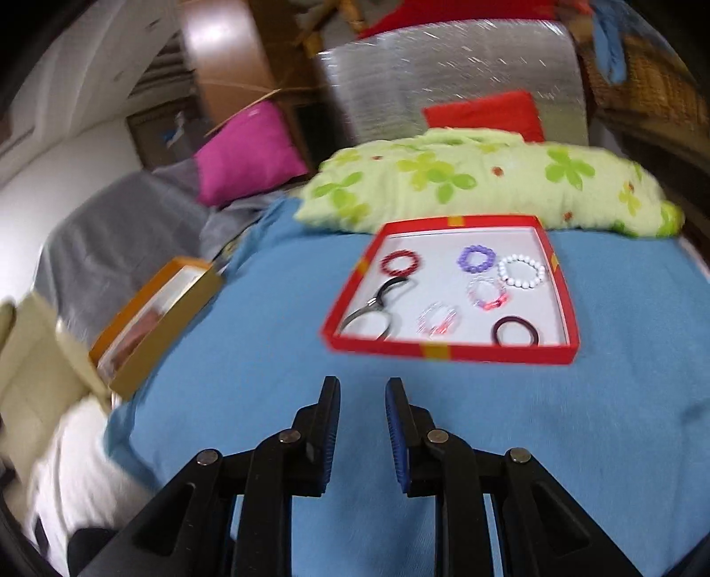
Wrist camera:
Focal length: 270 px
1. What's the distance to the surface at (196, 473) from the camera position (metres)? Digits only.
0.056
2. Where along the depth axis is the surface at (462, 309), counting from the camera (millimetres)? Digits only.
291
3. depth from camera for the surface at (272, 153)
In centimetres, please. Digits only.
72.7
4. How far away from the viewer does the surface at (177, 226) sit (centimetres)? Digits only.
67.0
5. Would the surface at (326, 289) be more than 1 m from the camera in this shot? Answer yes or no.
No
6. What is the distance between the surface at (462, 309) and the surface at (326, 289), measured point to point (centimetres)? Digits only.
20.7
